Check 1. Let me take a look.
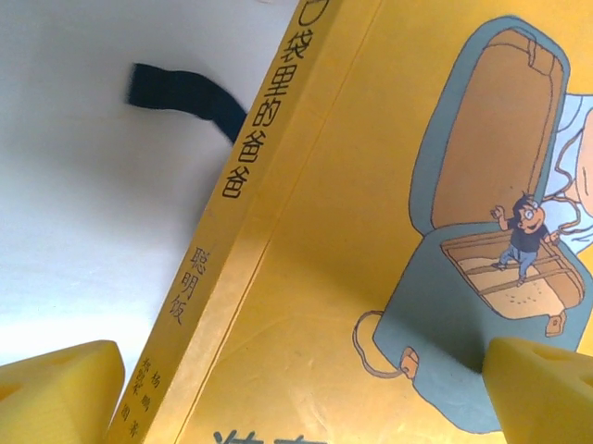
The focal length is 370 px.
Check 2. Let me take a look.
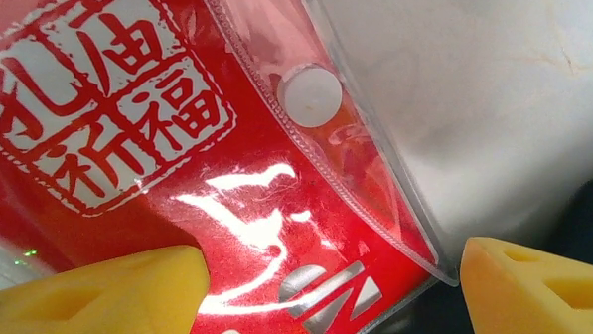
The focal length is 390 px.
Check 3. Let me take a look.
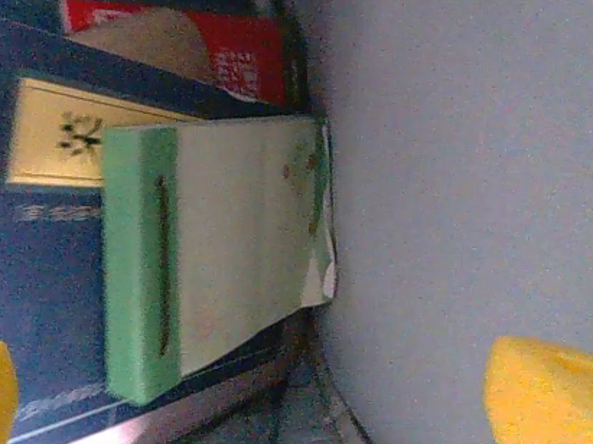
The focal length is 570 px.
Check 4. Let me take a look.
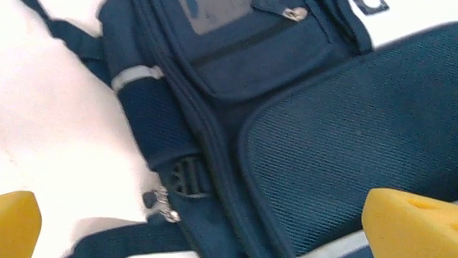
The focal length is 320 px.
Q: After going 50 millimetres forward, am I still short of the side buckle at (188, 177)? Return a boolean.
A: true
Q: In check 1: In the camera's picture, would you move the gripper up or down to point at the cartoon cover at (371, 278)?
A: up
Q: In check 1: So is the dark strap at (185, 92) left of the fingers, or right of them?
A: left
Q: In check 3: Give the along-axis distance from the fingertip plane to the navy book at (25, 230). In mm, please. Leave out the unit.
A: 69
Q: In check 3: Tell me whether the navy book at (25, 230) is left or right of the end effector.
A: left
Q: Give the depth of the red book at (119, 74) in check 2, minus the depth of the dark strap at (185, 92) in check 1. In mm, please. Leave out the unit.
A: -170
